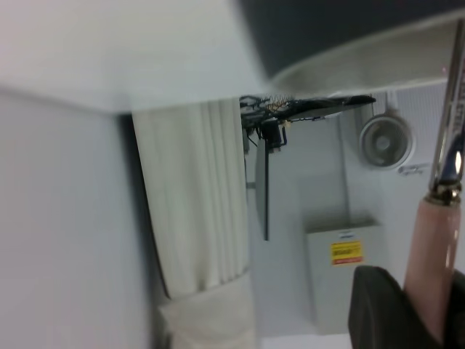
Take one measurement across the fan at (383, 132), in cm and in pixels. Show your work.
True span ≈ 28.0 cm
Edges: (360, 143), (406, 123)
Span in pixels = √((406 − 360)² + (143 − 123)²) = 50 px
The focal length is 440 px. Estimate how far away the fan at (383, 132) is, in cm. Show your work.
Depth = focal length × true span ÷ span in pixels = 440 × 28.0 ÷ 50 = 246.4 cm
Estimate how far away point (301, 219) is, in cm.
304.7
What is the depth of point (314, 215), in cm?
303.4
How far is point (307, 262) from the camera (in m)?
3.05
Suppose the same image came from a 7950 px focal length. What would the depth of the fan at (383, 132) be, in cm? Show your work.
Depth = focal length × true span ÷ span in pixels = 7950 × 28.0 ÷ 50 = 4452.0 cm
